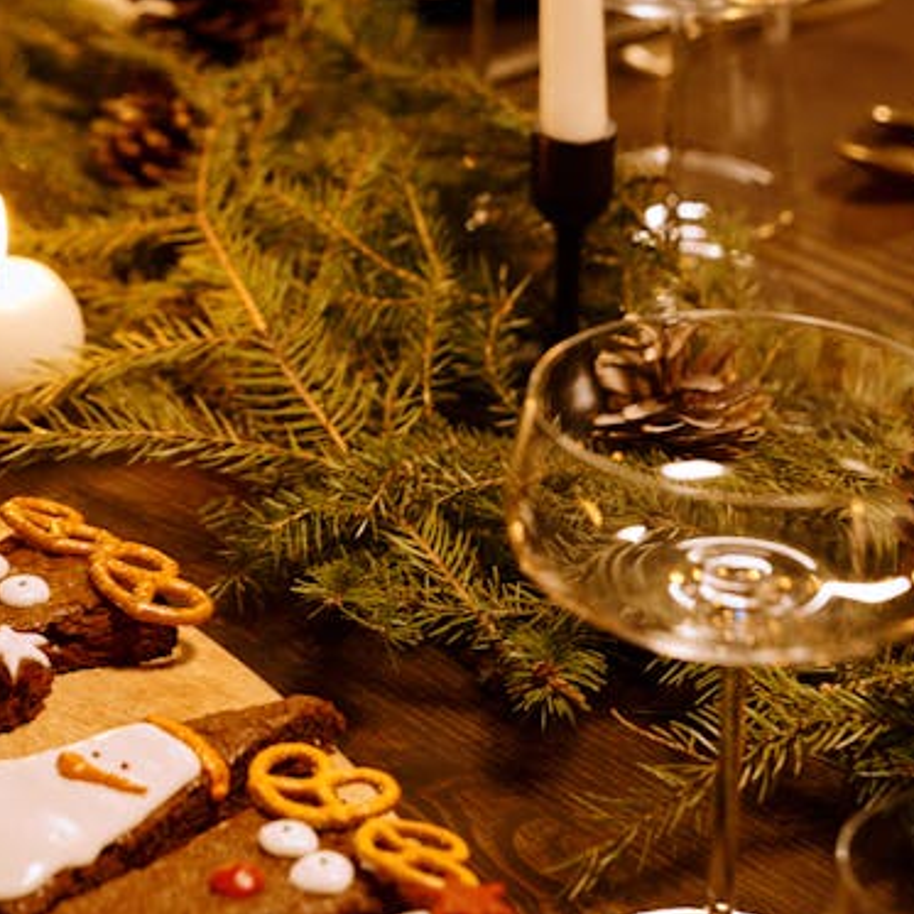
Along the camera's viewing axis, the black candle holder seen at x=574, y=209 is 1.30 meters out.
